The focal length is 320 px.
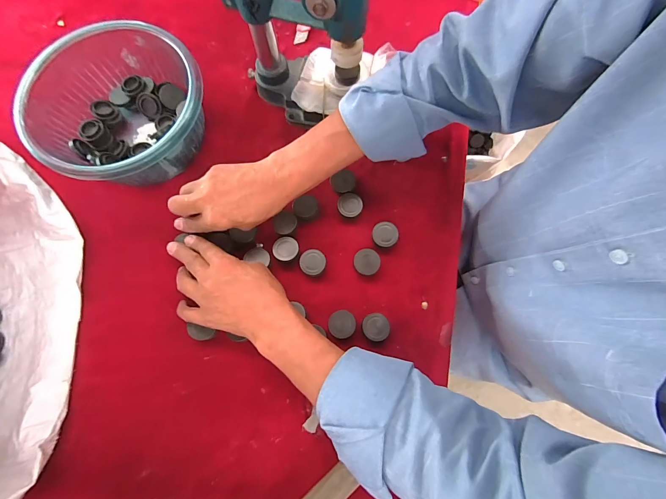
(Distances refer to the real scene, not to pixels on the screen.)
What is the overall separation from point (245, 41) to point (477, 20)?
14.40 inches

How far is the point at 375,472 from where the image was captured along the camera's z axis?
25.9 cm

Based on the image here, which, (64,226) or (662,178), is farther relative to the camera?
(64,226)

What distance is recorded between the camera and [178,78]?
0.45 m

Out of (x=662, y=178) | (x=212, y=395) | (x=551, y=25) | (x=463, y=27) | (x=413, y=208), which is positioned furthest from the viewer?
(x=413, y=208)

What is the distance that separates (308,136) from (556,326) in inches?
12.04

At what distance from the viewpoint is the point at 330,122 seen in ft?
1.14

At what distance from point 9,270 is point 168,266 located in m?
0.20

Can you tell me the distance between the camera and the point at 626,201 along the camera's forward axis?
21.8cm

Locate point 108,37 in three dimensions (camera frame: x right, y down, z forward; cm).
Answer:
(-29.2, -27.6, 41.0)

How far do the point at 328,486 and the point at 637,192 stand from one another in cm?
36.7

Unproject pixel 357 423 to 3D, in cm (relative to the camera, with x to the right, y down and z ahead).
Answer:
(2.1, 14.8, 26.9)

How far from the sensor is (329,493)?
317 millimetres

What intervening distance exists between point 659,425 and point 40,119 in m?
0.64

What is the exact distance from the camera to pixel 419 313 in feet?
1.28

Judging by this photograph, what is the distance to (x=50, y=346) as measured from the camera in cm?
37.3

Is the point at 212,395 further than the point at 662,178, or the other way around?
the point at 212,395

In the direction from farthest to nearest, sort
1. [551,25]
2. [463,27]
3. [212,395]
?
1. [212,395]
2. [463,27]
3. [551,25]

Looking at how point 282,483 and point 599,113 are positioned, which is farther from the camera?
point 282,483

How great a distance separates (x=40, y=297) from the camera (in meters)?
0.39

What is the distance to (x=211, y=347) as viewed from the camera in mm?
389

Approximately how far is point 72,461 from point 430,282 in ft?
1.51

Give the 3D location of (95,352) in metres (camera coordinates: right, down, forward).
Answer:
(-0.287, 0.125, 0.381)
